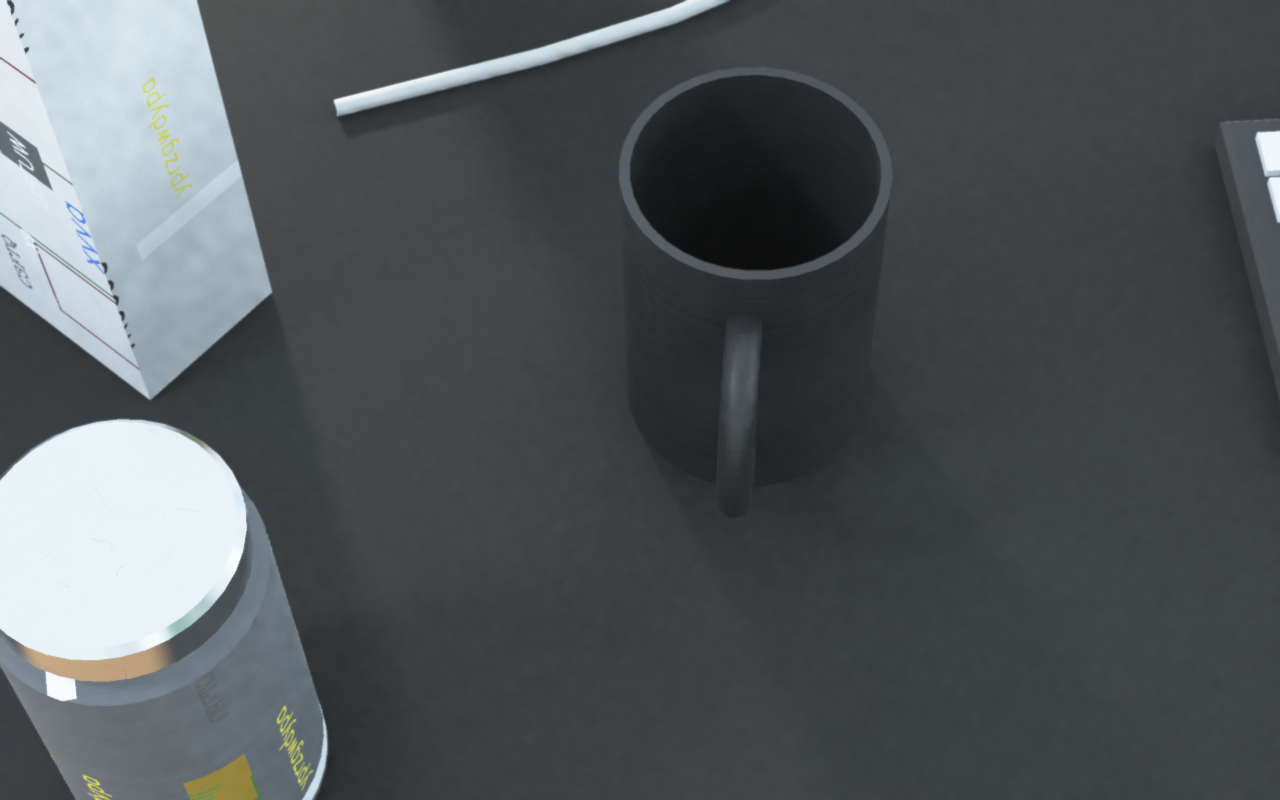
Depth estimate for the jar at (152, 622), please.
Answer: 0.509 m
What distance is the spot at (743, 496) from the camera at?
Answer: 0.616 m
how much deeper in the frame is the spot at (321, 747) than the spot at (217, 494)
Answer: 0.090 m
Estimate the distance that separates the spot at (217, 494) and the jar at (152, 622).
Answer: 0.036 m
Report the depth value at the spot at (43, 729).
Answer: 0.550 m
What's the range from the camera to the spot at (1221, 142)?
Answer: 0.741 m
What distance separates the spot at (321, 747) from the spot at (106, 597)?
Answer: 0.121 m
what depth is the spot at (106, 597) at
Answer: 0.513 m
